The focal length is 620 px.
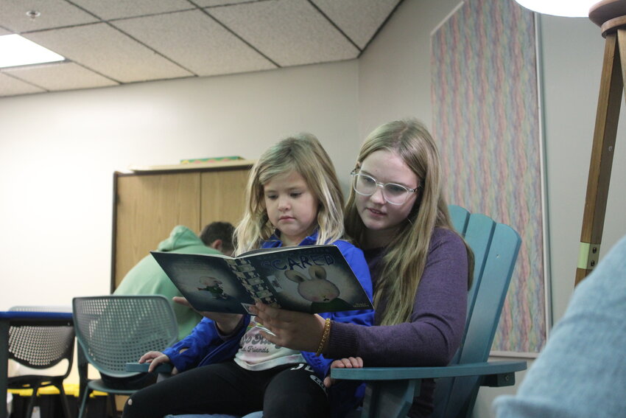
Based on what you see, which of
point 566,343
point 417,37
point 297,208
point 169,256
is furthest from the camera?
point 417,37

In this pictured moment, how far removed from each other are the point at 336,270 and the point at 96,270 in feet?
15.2

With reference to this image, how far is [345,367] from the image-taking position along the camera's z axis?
1.18 metres

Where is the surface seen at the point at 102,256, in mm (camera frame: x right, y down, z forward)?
(-1796, 408, 5258)

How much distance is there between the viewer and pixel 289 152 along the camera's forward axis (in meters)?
1.62

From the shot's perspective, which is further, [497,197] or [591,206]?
[497,197]

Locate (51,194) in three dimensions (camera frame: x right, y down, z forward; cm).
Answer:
(-233, -13, 550)

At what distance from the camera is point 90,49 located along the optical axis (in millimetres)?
4598

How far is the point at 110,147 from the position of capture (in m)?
5.43

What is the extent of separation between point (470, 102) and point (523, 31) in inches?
21.2

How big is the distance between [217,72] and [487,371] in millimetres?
4336

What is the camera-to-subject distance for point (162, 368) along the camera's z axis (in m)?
1.58

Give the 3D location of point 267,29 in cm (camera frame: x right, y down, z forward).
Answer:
(-31, -123, 423)

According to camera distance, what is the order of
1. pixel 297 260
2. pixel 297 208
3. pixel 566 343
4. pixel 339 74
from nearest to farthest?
pixel 566 343 < pixel 297 260 < pixel 297 208 < pixel 339 74

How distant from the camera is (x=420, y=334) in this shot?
123 centimetres

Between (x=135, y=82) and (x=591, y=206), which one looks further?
(x=135, y=82)

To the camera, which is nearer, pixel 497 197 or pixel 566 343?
pixel 566 343

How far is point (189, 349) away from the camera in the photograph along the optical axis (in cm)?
161

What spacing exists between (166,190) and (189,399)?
11.1 ft

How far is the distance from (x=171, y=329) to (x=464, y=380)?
4.54 feet

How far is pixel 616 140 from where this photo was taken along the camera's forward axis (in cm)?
187

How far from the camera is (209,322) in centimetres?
164

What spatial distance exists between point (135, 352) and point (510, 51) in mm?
1974
